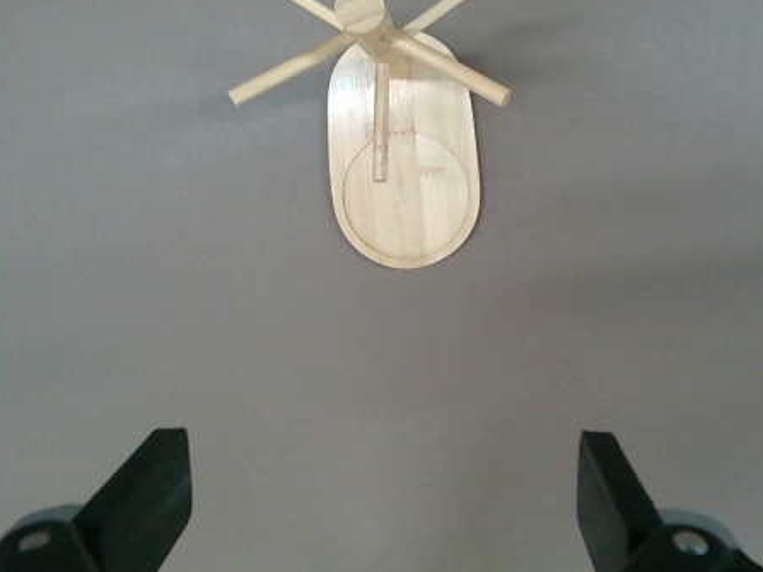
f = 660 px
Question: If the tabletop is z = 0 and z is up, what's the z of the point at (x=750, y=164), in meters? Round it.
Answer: 0.00

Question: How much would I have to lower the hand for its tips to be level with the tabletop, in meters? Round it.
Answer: 0.47

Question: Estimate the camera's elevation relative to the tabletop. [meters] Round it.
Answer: 0.62

